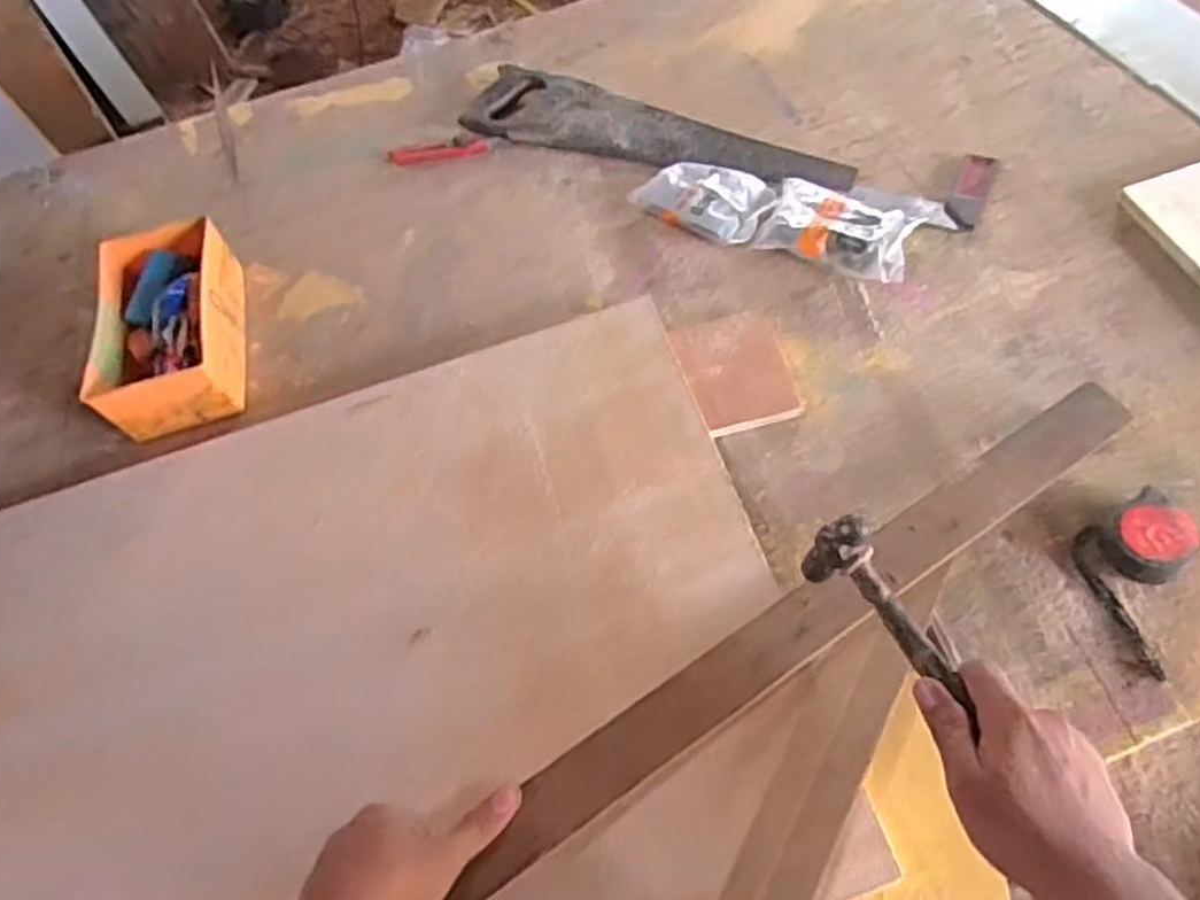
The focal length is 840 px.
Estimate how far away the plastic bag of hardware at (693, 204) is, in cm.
97.8
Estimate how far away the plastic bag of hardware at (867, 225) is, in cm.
92.9
